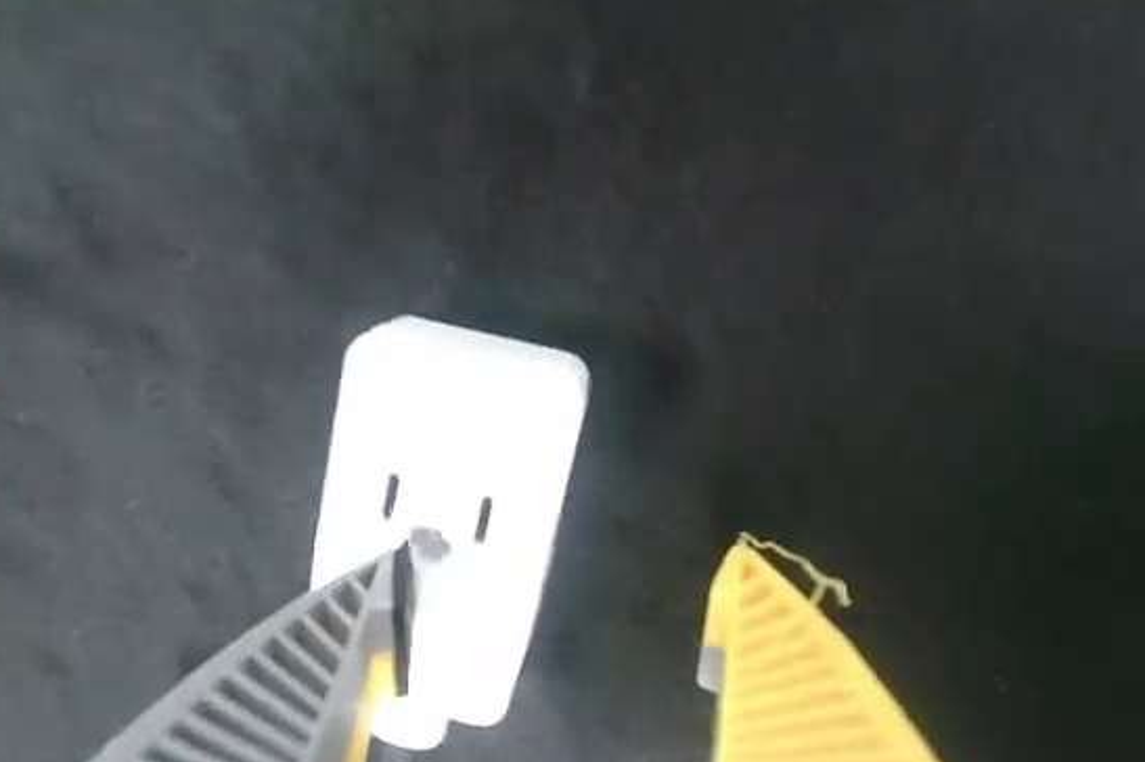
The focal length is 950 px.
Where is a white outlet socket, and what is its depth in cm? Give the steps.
Position in the image: (459, 423)
Endpoints: (321, 511), (549, 563)
Span in the image = sqrt((549 - 321)^2 + (563 - 511)^2) = 234 px
Physical span: about 3.3 cm
Distance from the camera = focal length * physical span / span in the image = 950 * 3.3 / 234 = 13.4 cm
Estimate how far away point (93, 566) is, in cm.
15.1
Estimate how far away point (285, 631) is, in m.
0.109
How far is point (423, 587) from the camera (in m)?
0.131
